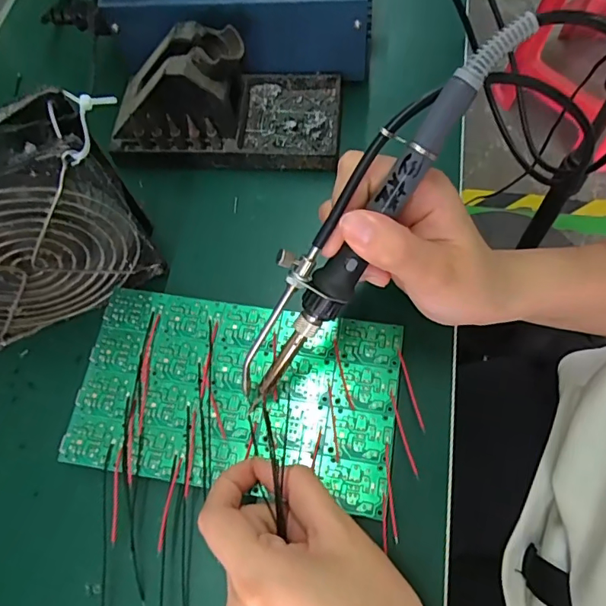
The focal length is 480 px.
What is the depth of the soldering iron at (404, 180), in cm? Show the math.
Edges: (529, 12), (253, 404)
True size across the view ≈ 21.3 cm
Size in pixels = √((529 - 253)² + (404 - 12)²) = 479 px
Distance = focal length · true size / size in pixels = 480 · 21.3 / 479 = 21.3 cm
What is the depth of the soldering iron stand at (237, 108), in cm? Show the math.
Edges: (124, 90), (341, 112)
True size across the view ≈ 14.6 cm
Size in pixels = √((341 - 124)² + (112 - 90)²) = 218 px
Distance = focal length · true size / size in pixels = 480 · 14.6 / 218 = 32.1 cm
